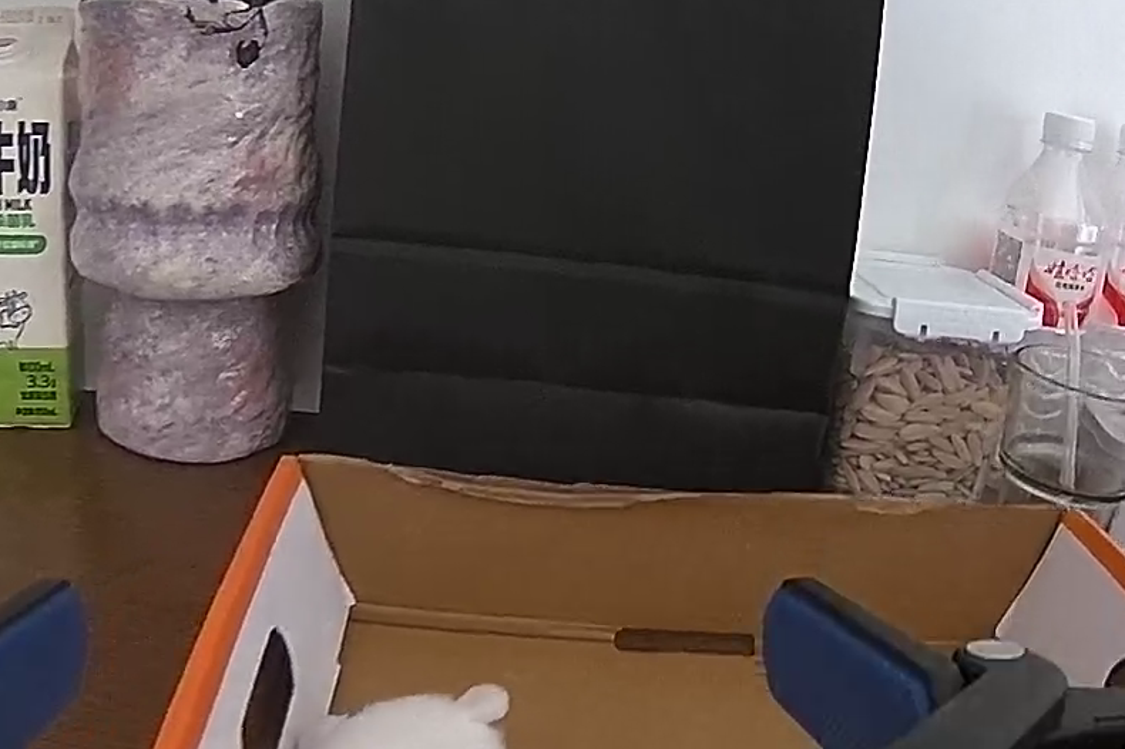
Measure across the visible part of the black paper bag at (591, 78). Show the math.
Actual size ≈ 25.0 cm
Edge pixels: (348, 53), (871, 107)
Size in pixels = √((871 - 348)² + (107 - 53)²) = 526 px
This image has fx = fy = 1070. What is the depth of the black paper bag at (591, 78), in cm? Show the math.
Depth = focal length · actual size / size in pixels = 1070 · 25.0 / 526 = 50.9 cm
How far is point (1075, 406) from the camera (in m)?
0.47
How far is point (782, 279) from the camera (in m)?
0.49
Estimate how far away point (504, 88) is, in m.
0.49
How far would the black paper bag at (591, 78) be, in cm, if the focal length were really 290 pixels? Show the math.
Depth = focal length · actual size / size in pixels = 290 · 25.0 / 526 = 13.8 cm
